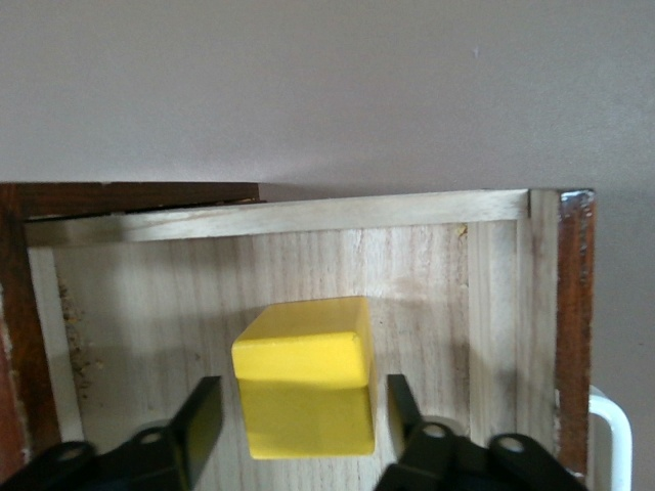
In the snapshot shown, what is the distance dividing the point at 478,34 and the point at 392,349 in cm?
21.8

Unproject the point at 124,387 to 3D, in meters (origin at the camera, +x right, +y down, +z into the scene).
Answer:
(-0.097, 0.066, 0.185)

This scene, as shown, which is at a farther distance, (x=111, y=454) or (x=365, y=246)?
(x=365, y=246)

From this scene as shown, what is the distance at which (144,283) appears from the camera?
0.590 ft

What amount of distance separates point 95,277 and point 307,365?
10.7 centimetres

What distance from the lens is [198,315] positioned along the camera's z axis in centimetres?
18.4

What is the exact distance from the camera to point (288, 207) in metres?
0.14

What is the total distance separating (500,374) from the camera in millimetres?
159

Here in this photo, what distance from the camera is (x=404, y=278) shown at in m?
0.18

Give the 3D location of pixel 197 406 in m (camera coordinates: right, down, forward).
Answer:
(-0.044, 0.053, 0.130)

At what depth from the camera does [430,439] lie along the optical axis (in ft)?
0.36

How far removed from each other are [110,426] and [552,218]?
205mm

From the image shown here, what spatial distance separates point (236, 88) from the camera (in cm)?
29.9

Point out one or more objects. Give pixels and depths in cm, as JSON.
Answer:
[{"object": "white handle", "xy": [613, 435], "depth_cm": 15.0}]

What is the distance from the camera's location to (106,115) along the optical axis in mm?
323

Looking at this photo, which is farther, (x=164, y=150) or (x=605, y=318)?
(x=164, y=150)

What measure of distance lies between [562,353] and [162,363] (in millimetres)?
165

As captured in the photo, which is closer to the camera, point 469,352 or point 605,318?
point 469,352
